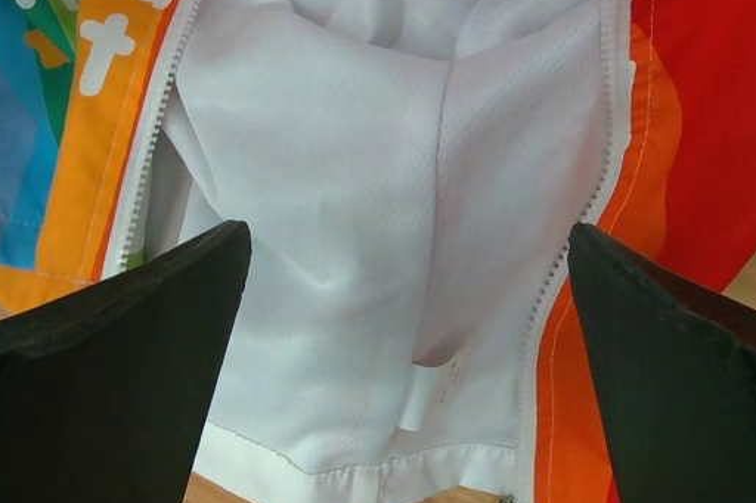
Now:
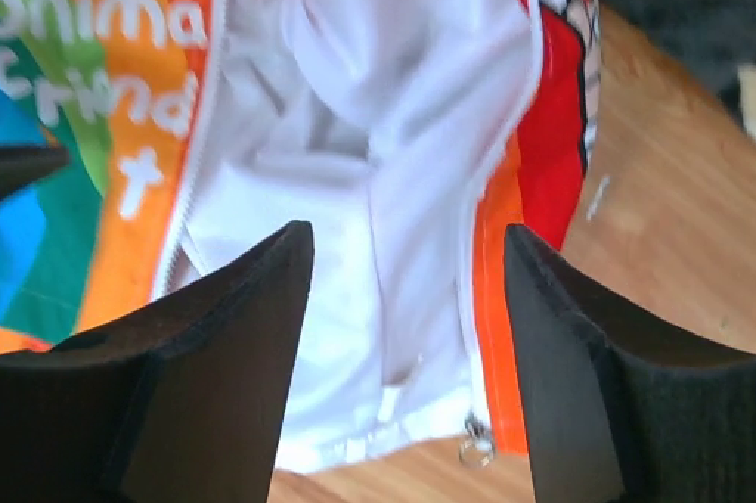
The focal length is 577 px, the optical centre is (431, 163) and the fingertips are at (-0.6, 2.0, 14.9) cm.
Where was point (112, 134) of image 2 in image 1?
[80, 1]
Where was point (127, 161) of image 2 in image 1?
[91, 25]
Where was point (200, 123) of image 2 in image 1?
out of view
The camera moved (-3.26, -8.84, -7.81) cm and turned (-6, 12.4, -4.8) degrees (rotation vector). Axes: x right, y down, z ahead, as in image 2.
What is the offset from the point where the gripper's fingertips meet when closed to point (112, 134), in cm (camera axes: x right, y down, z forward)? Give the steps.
In image 1: (80, 1)
Lens distortion: small
Without the rotation = (80, 1) rotated by (6, -12.4, 4.8) degrees = (-120, -146)
Parallax in y = -146 - 134 = -280 px
Pixels from centre = -146 - 163 = -309 px
Depth = (focal length * move down - pixels from centre * move ahead) / parallax = (577 * (-8.84) - (-309) * (-7.81)) / (-280) = (-5100.68 - 2413.29) / (-280) = -7513.97 / (-280) = 26.8 cm
Right of the camera ~ -15.0 cm
Down from the camera ~ -1.3 cm
Offset = (right, down, depth) - fingertips = (-15.0, -1.3, 26.8) - (-0.6, 2.0, 14.9) = (-14.4, -3.3, 11.9) cm
Between the fingers? no
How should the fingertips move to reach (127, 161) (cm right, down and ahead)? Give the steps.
In image 1: (91, 25)
Lens distortion: small
Without the rotation = (91, 25) rotated by (6, -12.4, 4.8) degrees = (-104, -113)
Parallax in y = -113 - 161 = -274 px
Pixels from centre = -113 - 163 = -276 px
Depth = (focal length * move down - pixels from centre * move ahead) / parallax = (577 * (-8.84) - (-276) * (-7.81)) / (-274) = (-5100.68 - 2155.56) / (-274) = -7256.24 / (-274) = 26.5 cm
Right of the camera = (x - centre x) * depth / focal length = (127 - 431) * 26.5 / 577 = -14.0 cm
Down from the camera = (y - centre y) * depth / focal length = (161 - 163) * 26.5 / 577 = -0.1 cm
Offset = (right, down, depth) - fingertips = (-14.0, -0.1, 26.5) - (-0.6, 2.0, 14.9) = (-13.4, -2.1, 11.6) cm
Between the fingers? no
